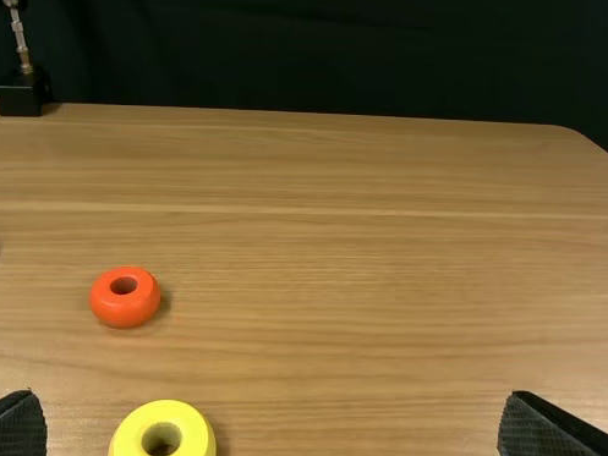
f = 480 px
which one is more distant the surface at (50, 31) or the surface at (344, 334)
surface at (50, 31)
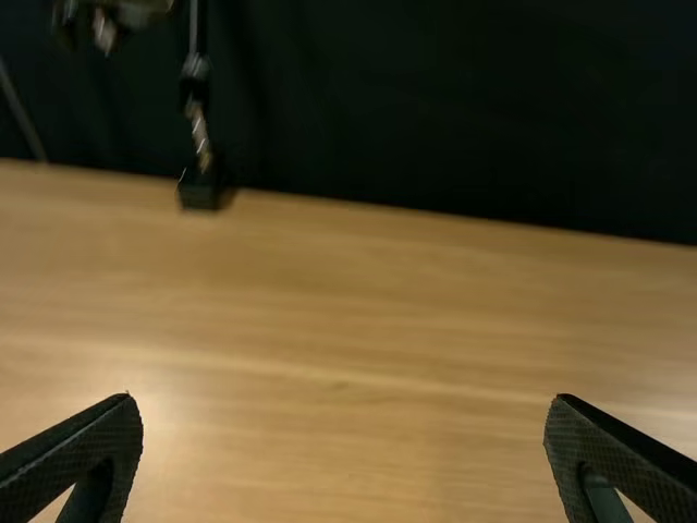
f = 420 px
which one is more distant the surface at (81, 265) or the surface at (410, 190)
surface at (410, 190)
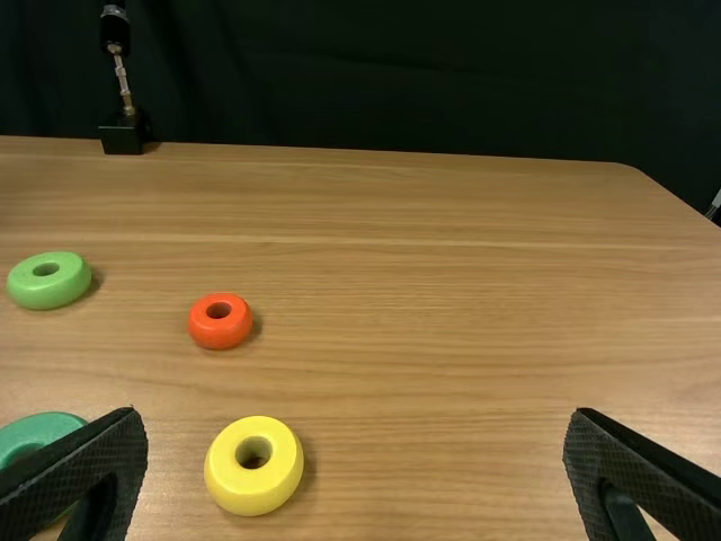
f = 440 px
which one is more distant the surface at (335, 293) or the surface at (563, 478)
surface at (335, 293)
